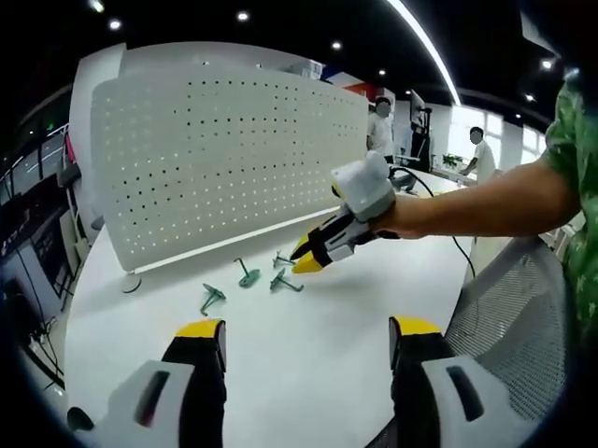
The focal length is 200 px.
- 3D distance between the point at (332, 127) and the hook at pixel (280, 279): 40 centimeters.
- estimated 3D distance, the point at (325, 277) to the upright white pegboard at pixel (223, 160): 28 centimeters.
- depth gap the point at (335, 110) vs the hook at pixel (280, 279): 15 centimeters.
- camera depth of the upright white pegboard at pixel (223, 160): 34 centimeters.
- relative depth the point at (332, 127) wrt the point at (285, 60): -195 centimeters.
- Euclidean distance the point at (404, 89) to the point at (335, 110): 542 centimeters.
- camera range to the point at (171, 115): 23 centimeters.
